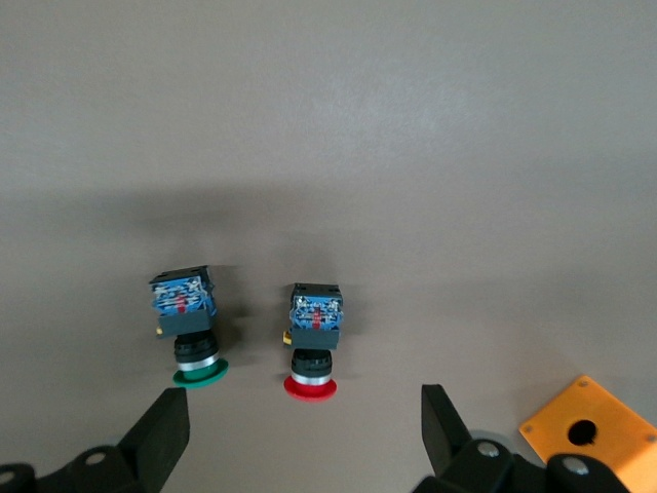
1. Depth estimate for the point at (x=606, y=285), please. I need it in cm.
about 30.6 centimeters
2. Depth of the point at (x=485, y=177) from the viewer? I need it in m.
about 0.282 meters
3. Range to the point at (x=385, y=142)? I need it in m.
about 0.272 meters
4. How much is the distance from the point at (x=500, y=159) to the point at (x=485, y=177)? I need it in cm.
about 1.6 centimeters
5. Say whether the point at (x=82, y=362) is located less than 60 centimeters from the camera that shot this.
yes
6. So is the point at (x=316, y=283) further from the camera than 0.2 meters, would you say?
yes
